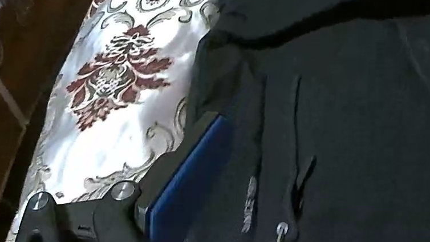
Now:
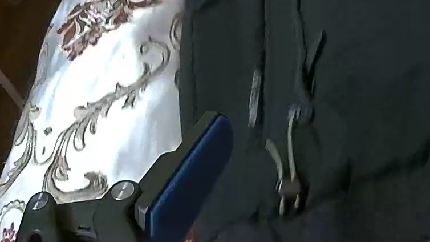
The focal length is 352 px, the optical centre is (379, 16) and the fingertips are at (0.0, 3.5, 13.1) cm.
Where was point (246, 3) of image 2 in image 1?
[247, 99]
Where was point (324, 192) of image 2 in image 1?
out of view
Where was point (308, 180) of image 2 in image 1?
out of view
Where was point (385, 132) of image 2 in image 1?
out of view
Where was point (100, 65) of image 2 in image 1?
[109, 141]
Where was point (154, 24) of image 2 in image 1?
[160, 108]
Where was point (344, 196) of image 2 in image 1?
out of view
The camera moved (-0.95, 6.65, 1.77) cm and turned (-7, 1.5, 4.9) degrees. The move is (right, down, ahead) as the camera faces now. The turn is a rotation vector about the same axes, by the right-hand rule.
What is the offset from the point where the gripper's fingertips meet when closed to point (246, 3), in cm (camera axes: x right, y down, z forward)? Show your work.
Same point in image 1: (247, 99)
Lens distortion: too large to triangulate
Depth by eye ≈ 28.9 cm
Right of the camera ≈ -11.5 cm
Down from the camera ≈ -1.1 cm
From the fingertips = (right, down, depth) - fingertips = (-11.5, -1.1, 28.9) - (0.0, 3.5, 13.1) = (-11.5, -4.6, 15.8) cm
Between the fingers? no
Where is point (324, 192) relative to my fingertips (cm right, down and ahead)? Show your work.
Same point in image 1: out of view, so can't triangulate
Depth by eye ≈ 15.3 cm
Right of the camera ≈ -2.6 cm
Down from the camera ≈ 8.5 cm
From the fingertips = (right, down, depth) - fingertips = (-2.6, 8.5, 15.3) - (0.0, 3.5, 13.1) = (-2.6, 5.0, 2.2) cm
Between the fingers? no
